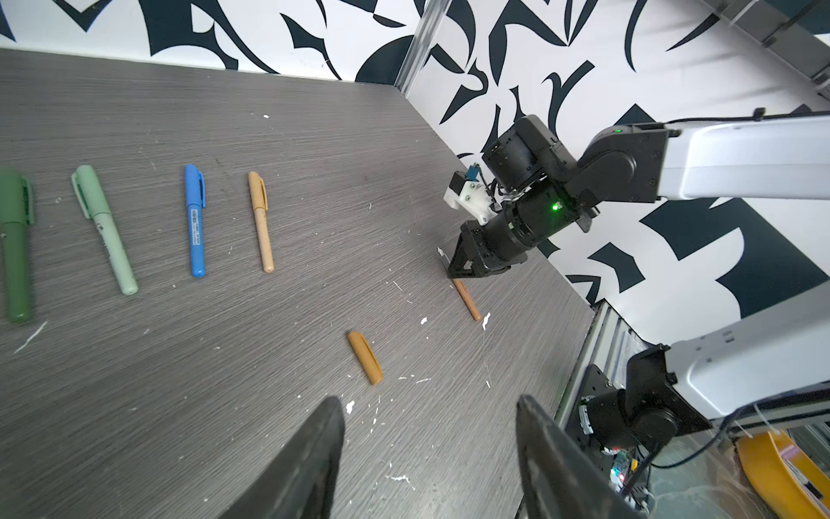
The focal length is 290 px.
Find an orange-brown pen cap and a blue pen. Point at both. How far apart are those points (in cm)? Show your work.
Orange-brown pen cap: pixel (361, 348), depth ≈ 31.7 cm
Blue pen: pixel (194, 181), depth ≈ 32.8 cm
Offset in the image plane ≈ 26.0 cm
Depth offset = 32.8 - 31.7 = 1.1 cm
Distance = √(offset in the image plane² + depth offset²) = √(26.0² + 1.1²) = 26.0 cm
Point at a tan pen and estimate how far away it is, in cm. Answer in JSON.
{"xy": [255, 181], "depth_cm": 36.8}
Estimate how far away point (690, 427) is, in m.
0.322
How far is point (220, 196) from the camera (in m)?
0.346
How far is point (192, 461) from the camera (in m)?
0.216
